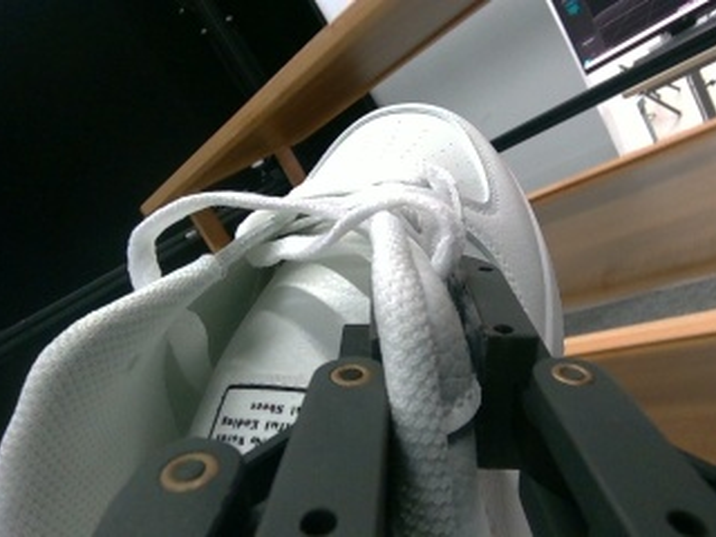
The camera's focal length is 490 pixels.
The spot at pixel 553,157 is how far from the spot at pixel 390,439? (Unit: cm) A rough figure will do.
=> Estimated: 189 centimeters.
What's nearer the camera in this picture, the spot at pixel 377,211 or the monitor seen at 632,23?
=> The spot at pixel 377,211 is closer.
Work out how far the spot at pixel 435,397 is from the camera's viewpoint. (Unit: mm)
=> It's about 70 millimeters away.
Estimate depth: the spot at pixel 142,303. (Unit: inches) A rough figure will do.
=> That's 4 inches.
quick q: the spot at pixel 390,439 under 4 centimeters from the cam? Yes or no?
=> no
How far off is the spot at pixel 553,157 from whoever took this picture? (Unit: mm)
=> About 1752 millimeters from the camera.
